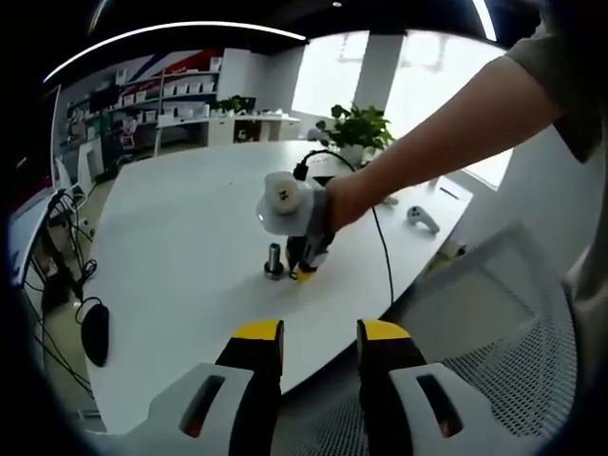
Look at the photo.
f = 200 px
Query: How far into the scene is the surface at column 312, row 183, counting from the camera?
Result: 241 mm
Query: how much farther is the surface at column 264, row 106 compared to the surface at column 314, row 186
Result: 4461 mm
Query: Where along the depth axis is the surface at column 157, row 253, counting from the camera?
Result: 323 mm
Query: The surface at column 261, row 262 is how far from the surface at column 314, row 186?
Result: 206 mm
